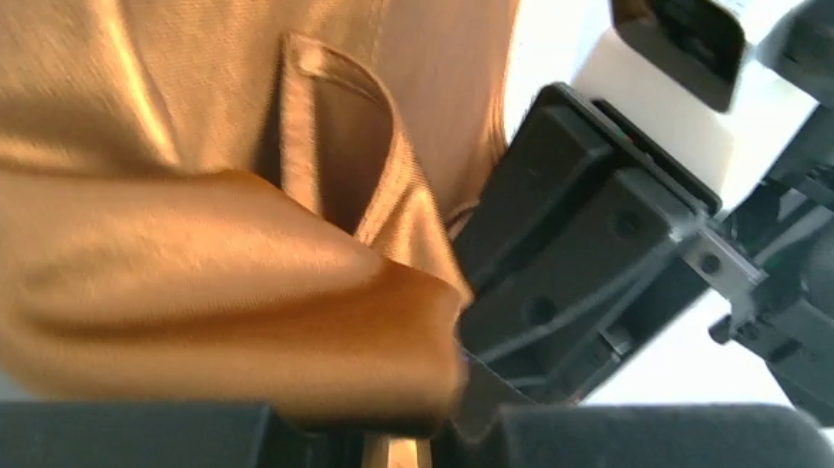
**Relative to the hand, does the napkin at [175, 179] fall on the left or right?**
left

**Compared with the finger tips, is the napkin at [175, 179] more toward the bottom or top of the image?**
top

